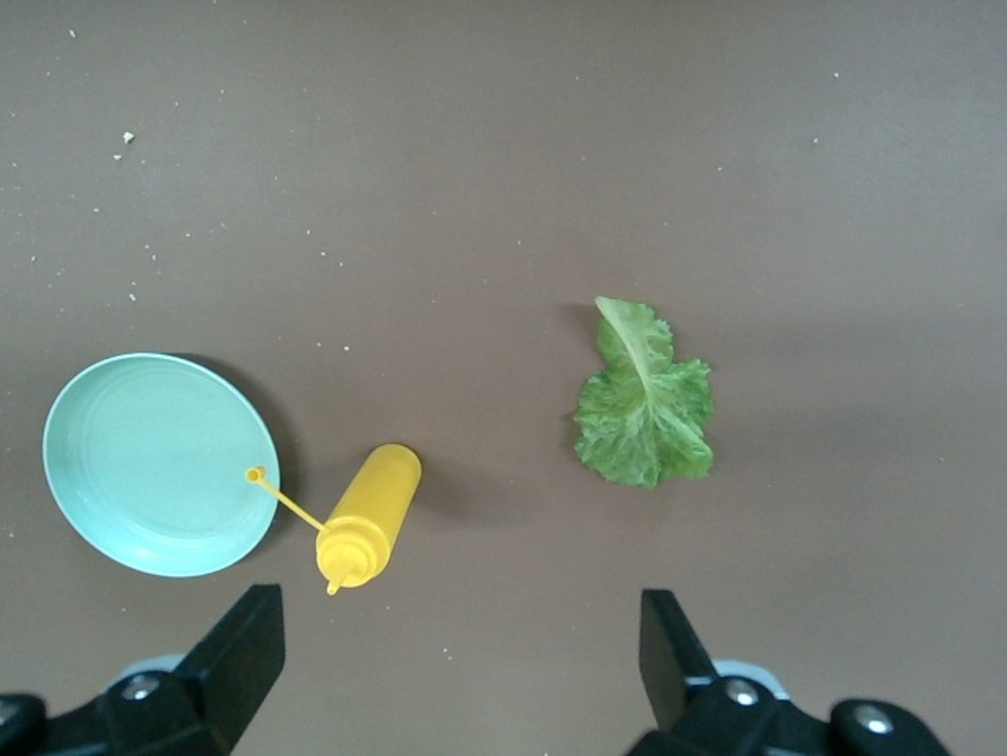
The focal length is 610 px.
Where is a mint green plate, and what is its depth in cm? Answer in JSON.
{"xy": [151, 441], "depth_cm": 51.9}
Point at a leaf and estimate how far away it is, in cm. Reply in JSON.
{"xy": [645, 410], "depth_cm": 48.5}
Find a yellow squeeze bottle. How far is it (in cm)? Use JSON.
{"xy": [354, 544], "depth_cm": 37.4}
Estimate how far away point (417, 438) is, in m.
0.518
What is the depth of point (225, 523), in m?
0.534
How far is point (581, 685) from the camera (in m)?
0.572
